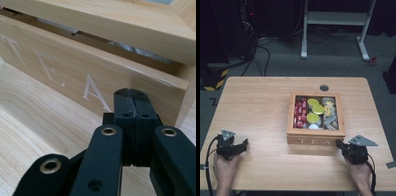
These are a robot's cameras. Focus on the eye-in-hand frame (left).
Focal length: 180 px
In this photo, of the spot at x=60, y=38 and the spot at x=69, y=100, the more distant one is the spot at x=69, y=100.
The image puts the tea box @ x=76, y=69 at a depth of 0.131 m.
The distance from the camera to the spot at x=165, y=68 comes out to 0.086 m.
